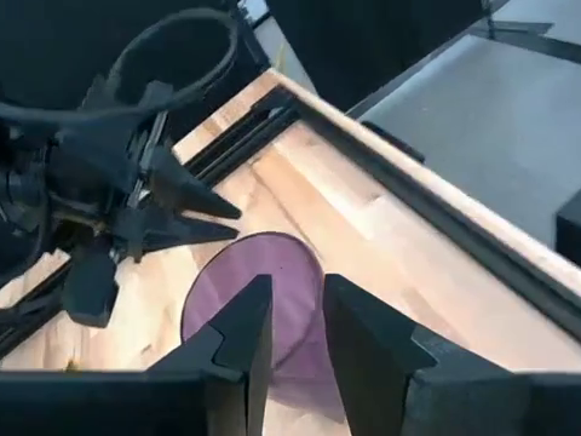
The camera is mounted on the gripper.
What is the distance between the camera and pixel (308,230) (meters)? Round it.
Around 0.44 m.

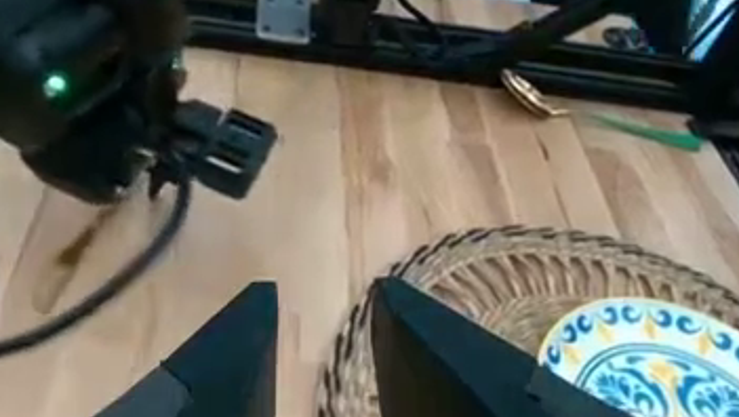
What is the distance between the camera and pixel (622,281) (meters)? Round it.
Around 0.53 m.

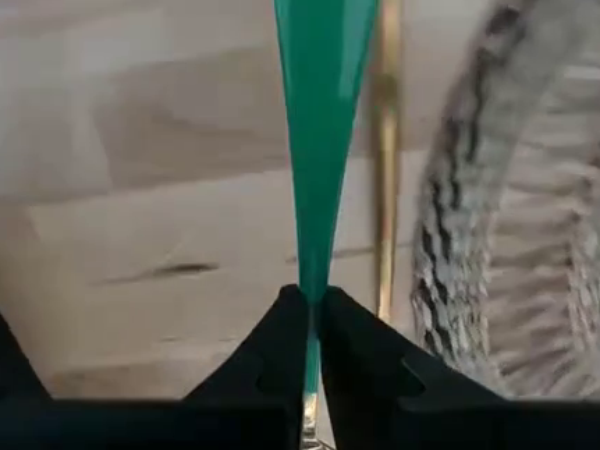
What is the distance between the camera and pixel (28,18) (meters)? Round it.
Around 0.14 m.

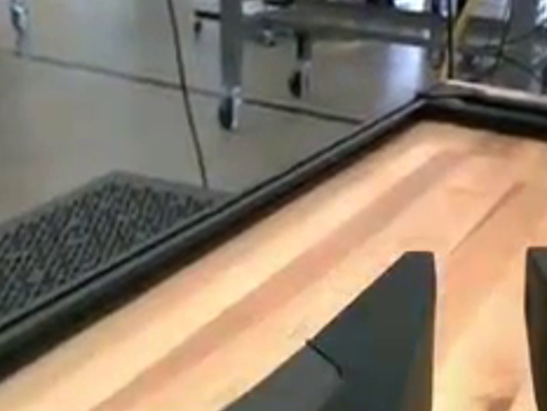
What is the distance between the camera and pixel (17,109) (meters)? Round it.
Around 3.38 m.

